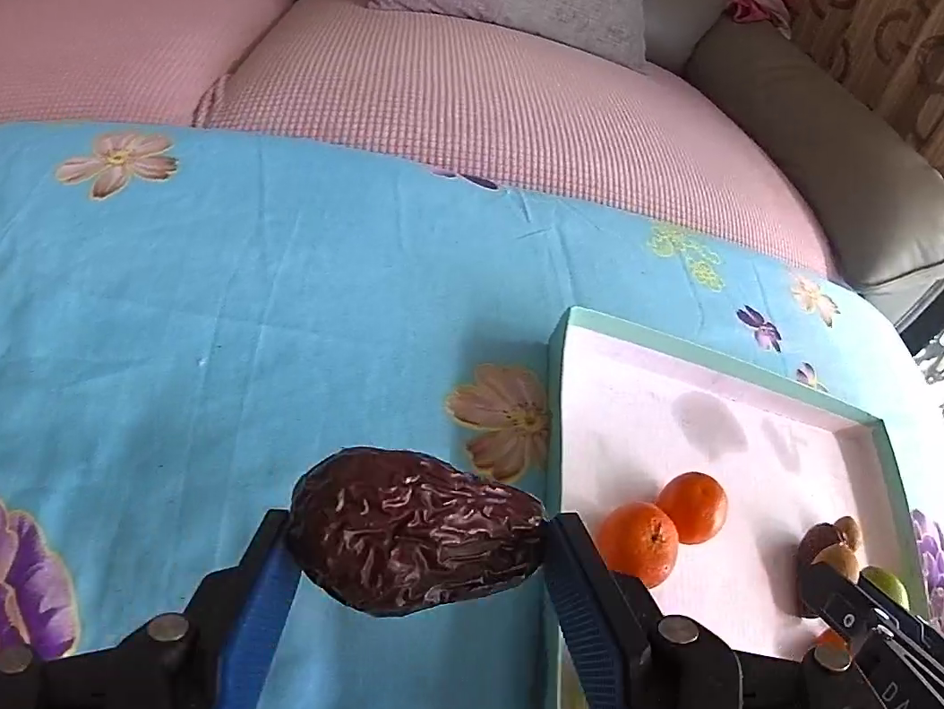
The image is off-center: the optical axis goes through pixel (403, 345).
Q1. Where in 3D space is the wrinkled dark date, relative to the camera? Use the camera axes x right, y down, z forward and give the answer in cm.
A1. [-0.4, 3.0, 10.3]

